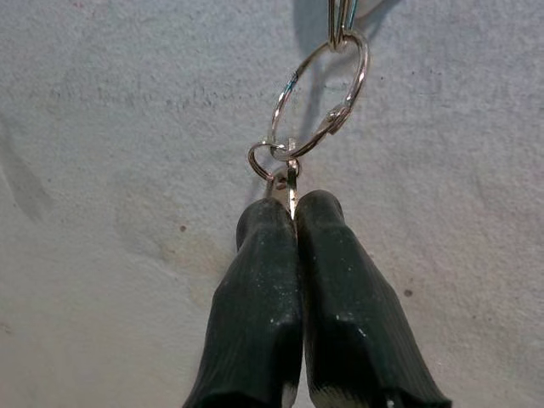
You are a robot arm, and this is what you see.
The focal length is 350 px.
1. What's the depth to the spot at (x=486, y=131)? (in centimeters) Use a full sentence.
Looking through the camera, the spot at (x=486, y=131) is about 10.6 centimeters away.
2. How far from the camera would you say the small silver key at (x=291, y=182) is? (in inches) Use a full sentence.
The z-distance from the camera to the small silver key at (x=291, y=182) is 5.0 inches.
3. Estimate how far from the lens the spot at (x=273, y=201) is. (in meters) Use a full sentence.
From the viewpoint of this photo, the spot at (x=273, y=201) is 0.111 meters away.
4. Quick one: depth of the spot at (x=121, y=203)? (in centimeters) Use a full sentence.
From where the picture was taken, the spot at (x=121, y=203) is about 18.3 centimeters away.
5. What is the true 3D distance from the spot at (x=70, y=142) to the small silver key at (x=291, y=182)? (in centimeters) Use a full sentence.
As the crow flies, the spot at (x=70, y=142) to the small silver key at (x=291, y=182) is 12.2 centimeters.
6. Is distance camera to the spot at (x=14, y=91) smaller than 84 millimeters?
No
